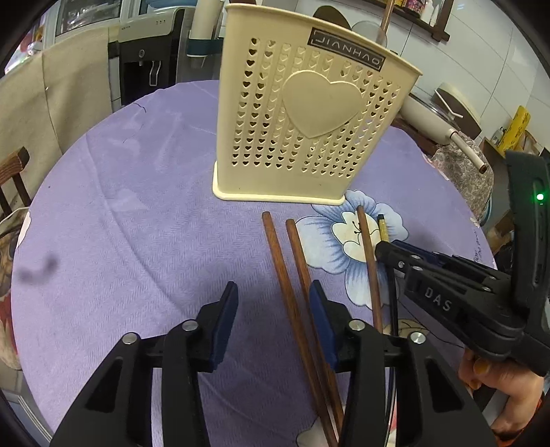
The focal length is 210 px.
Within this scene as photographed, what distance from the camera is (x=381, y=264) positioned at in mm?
175

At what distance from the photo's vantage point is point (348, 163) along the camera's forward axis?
169 mm

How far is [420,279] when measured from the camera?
0.10 meters

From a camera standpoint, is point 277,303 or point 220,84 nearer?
point 220,84

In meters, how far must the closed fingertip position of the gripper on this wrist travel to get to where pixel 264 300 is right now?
0.01

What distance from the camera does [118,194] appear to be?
0.16 meters

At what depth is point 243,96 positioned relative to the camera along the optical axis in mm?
111

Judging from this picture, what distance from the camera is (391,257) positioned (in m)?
0.15

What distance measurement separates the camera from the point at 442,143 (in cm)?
55.7

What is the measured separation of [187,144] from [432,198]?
0.37m

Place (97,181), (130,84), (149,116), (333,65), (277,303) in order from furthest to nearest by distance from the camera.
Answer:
(130,84) → (149,116) → (97,181) → (277,303) → (333,65)

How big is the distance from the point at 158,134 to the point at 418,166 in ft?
1.48

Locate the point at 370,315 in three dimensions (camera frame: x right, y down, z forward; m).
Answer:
(0.074, 0.065, 0.142)

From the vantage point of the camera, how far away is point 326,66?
0.10 m

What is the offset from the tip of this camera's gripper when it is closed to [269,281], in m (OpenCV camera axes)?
(-0.004, 0.000, 0.014)

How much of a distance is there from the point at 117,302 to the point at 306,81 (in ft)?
0.61

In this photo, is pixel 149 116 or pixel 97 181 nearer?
pixel 97 181

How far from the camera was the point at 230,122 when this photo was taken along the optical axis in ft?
0.41

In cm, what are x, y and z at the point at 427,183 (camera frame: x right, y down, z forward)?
(27.9, -8.7, 30.3)

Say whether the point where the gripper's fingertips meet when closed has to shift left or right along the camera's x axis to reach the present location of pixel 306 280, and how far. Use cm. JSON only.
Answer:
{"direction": "right", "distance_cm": 2.3}

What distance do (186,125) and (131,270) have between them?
0.21 m

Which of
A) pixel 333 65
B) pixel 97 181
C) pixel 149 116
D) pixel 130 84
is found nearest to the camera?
pixel 333 65

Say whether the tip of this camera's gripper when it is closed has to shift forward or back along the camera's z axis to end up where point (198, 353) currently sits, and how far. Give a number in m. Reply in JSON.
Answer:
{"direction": "back", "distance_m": 0.067}

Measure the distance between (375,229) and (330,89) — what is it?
145 mm

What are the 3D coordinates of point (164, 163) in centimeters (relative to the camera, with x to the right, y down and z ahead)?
(-11.7, -7.2, 19.4)

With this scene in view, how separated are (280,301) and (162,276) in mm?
83

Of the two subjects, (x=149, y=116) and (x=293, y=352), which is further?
(x=149, y=116)
